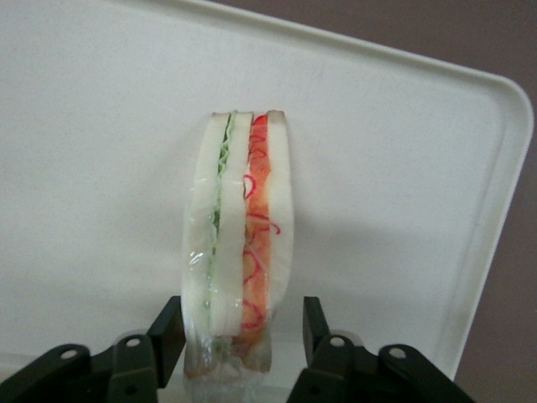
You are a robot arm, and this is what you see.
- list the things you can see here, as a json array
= ["wrapped sandwich", "white tray", "black gripper fingers", "brownish surface"]
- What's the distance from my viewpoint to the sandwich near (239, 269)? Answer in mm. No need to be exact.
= 134
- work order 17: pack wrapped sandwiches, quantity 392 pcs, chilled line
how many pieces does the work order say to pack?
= 392 pcs
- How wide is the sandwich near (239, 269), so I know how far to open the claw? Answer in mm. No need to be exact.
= 47
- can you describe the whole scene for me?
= a sandwich made with white bread and green and orange-red fillings sits in clear wrapping in a large white tray. two black gripper fingers reach in from the bottom, one on each side of it. a plain brownish surface shows past the edge of the tray.
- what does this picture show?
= a plastic-wrapped sandwich lying in a white tray, with two black gripper fingers near its lower end.
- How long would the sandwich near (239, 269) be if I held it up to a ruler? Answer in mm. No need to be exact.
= 137
